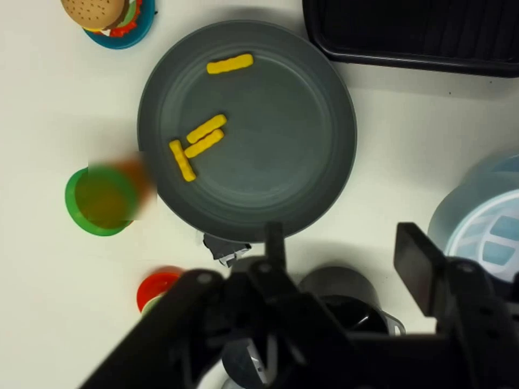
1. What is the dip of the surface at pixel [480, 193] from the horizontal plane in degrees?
90
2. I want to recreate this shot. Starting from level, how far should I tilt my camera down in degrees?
70
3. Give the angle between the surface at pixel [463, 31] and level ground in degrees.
3
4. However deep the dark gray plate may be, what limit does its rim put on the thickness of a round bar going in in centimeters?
24
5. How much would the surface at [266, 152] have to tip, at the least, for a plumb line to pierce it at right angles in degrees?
0
